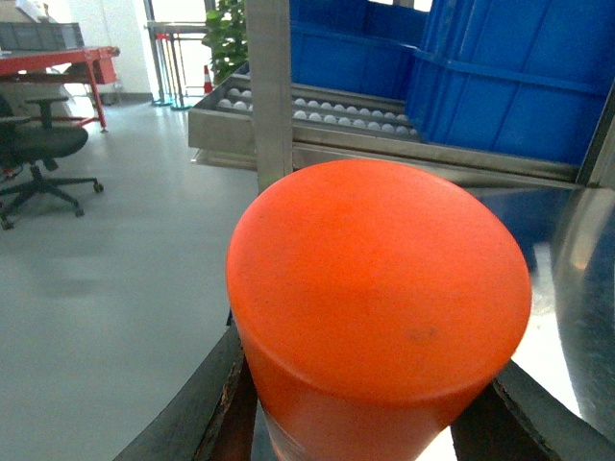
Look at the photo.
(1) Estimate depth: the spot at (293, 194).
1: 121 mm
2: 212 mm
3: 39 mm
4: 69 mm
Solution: 4: 69 mm
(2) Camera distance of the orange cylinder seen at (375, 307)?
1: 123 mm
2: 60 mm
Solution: 2: 60 mm
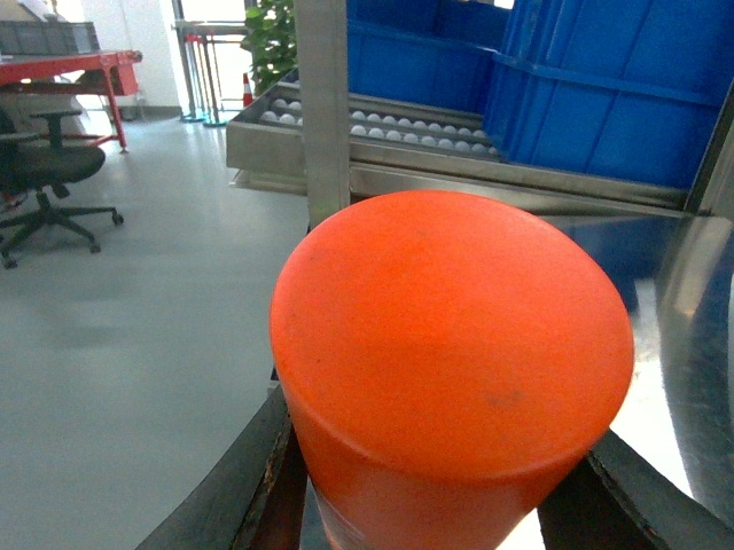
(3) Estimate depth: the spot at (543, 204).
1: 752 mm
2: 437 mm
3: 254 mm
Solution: 1: 752 mm
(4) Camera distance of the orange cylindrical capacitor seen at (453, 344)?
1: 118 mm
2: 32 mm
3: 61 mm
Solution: 3: 61 mm
